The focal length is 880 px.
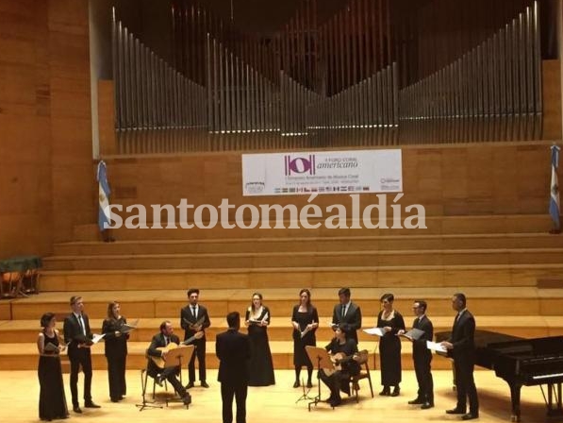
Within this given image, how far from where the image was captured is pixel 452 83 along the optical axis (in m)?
13.7

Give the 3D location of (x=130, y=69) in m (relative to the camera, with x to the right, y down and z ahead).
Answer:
(-2.46, -2.31, 14.23)

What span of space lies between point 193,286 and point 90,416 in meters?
4.19

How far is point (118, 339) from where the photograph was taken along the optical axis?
30.8 ft

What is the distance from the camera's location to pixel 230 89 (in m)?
14.1

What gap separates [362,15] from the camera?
1424 centimetres

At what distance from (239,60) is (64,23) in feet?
9.31

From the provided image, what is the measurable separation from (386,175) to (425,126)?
1008 millimetres

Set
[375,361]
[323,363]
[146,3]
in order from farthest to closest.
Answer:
[146,3] > [375,361] > [323,363]

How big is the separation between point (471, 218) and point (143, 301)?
16.7ft

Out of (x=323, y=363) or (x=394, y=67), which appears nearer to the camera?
(x=323, y=363)

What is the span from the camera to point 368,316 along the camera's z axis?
37.7 ft

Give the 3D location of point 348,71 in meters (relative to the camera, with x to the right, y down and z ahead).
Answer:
(1.07, -2.24, 14.07)

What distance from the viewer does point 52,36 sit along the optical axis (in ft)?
45.2

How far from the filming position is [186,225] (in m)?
14.0

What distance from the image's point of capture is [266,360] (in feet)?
32.2

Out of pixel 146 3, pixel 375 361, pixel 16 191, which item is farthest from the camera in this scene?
pixel 146 3

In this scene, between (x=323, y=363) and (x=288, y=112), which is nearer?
(x=323, y=363)

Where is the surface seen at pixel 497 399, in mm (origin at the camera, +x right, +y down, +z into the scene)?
(2229, 1942, 9090)

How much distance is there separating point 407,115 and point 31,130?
5.85 m

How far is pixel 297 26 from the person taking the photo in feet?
46.8

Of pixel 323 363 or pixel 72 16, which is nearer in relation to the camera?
pixel 323 363

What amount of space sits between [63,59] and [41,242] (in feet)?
9.55
